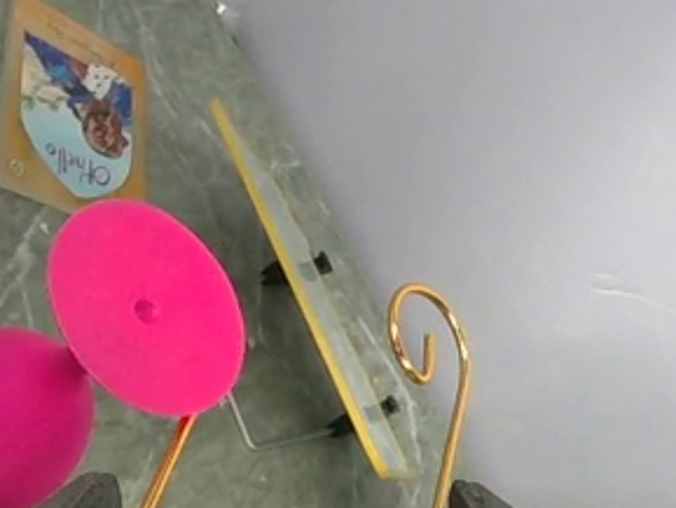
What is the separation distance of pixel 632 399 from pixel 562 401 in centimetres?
6.7

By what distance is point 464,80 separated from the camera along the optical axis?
89.8 centimetres

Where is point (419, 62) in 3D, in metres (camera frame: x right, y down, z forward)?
(0.078, -0.182, 0.921)

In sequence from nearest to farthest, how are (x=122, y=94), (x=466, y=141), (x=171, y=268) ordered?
(x=171, y=268), (x=122, y=94), (x=466, y=141)

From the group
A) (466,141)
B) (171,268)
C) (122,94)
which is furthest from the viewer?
(466,141)

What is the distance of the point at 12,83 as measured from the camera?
2.383 feet

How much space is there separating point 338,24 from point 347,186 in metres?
0.162

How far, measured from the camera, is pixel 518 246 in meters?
0.884

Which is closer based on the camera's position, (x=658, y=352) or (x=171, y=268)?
(x=171, y=268)

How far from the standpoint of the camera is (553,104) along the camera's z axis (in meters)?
0.851

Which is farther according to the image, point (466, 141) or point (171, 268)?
point (466, 141)

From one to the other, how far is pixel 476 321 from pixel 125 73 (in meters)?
0.407

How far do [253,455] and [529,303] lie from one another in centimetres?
32.6

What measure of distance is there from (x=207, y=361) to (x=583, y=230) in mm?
610

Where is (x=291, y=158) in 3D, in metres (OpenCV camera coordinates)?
(-0.049, -0.095, 0.958)

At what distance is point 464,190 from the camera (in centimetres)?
90.9

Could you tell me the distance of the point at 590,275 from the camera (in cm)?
84.6

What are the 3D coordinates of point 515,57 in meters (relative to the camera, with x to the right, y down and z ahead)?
(0.159, -0.174, 0.867)

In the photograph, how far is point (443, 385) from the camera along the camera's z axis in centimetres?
93.9

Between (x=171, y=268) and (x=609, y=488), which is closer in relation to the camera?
(x=171, y=268)

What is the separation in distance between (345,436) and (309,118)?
371 mm

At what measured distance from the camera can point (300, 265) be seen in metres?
0.687

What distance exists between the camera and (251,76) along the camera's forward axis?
979 millimetres
